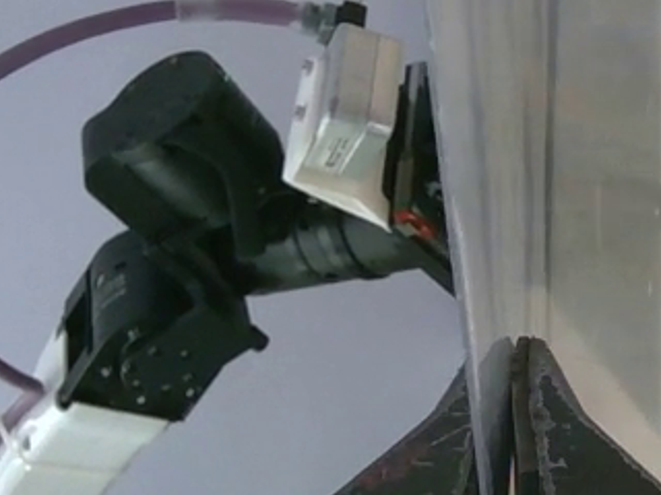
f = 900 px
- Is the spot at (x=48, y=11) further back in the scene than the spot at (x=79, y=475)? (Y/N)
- Y.
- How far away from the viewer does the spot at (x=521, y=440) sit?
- It's roughly 97 mm from the lens.
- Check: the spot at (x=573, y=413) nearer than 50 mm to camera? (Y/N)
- N.
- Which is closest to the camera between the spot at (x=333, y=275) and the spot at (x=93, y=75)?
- The spot at (x=333, y=275), it seems.
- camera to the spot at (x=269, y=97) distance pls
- About 887 mm.
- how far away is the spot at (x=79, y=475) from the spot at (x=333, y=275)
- About 176 mm.
